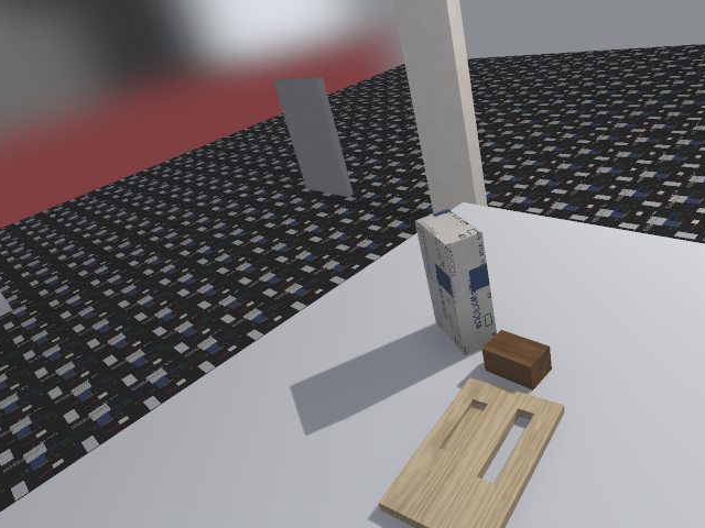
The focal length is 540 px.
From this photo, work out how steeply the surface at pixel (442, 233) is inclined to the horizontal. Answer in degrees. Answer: 1
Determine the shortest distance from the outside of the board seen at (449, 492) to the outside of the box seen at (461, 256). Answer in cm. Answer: 4
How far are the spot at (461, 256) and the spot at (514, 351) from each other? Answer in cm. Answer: 9
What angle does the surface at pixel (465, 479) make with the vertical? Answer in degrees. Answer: 90
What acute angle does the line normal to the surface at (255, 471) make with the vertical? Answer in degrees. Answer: 0
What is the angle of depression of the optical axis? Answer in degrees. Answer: 28
